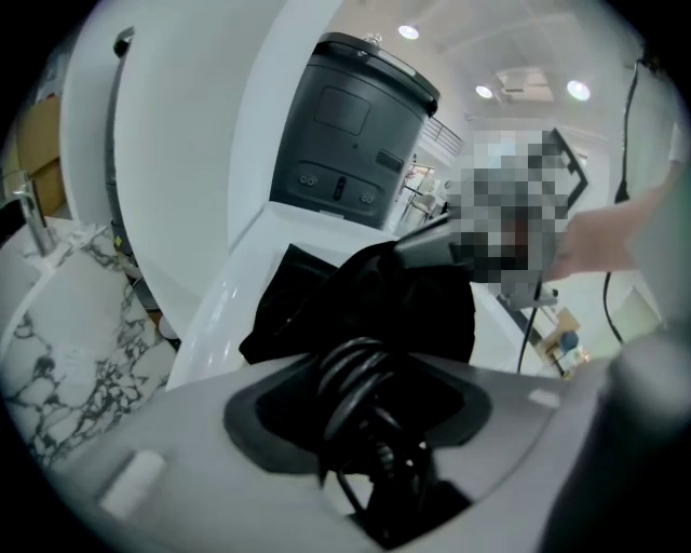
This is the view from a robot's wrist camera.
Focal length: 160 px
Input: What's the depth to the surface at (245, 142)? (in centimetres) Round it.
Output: About 15 centimeters.
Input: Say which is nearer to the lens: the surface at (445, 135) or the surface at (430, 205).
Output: Pretty sure it's the surface at (430, 205).
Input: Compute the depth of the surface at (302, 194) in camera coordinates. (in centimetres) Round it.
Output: I'd say 54 centimeters.
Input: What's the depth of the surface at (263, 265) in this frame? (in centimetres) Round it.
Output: It's roughly 21 centimeters from the lens.
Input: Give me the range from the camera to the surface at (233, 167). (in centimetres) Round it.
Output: 15 centimeters.
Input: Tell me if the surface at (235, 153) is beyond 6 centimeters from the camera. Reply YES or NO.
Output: YES.
